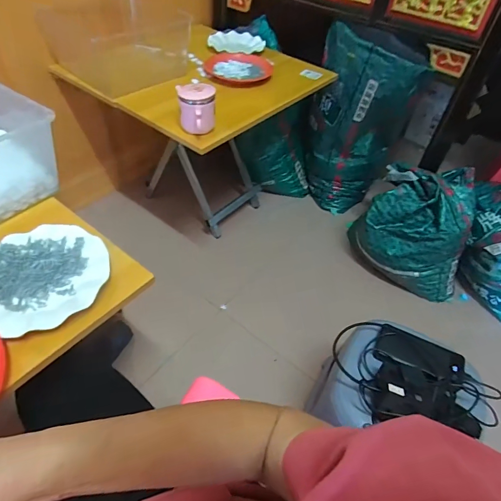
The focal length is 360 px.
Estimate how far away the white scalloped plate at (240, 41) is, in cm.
116.1
